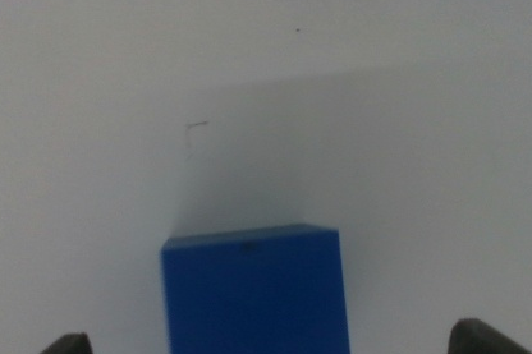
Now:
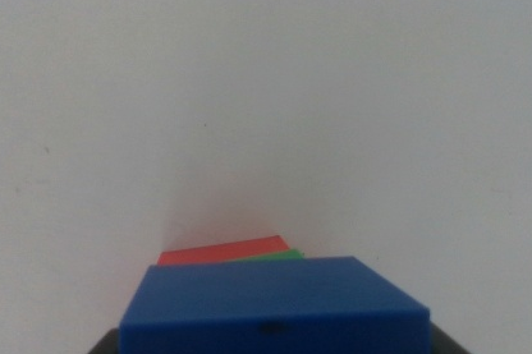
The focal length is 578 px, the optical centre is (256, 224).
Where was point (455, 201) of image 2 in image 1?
out of view
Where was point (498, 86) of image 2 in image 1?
out of view
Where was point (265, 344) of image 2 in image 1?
moved
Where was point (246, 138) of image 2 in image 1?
out of view
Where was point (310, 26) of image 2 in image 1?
out of view
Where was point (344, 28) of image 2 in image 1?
out of view
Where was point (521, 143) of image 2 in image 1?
out of view
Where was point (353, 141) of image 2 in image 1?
out of view
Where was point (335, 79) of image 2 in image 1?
out of view
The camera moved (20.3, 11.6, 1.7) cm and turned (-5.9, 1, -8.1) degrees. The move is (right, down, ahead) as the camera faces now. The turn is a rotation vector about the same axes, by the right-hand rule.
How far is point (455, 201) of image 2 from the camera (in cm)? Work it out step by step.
In image 1: out of view, so can't triangulate
Estimated depth ≈ 25.9 cm
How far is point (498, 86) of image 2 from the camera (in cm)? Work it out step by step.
In image 1: out of view, so can't triangulate
Estimated depth ≈ 25.8 cm
